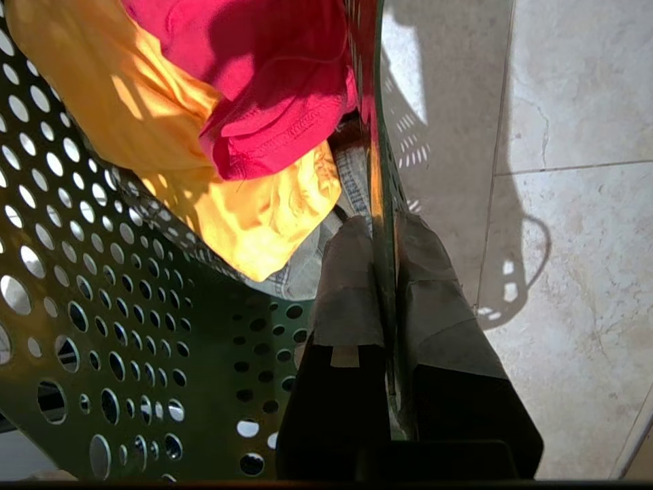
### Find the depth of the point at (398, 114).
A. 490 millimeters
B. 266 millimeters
A

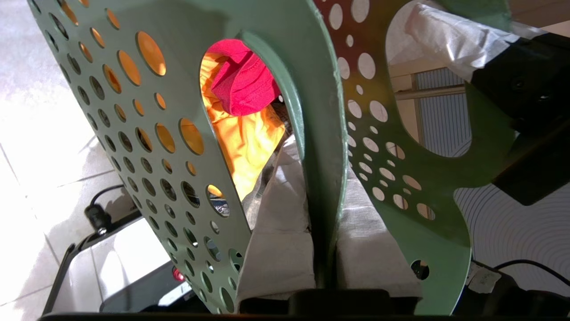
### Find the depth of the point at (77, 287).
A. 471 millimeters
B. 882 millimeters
A

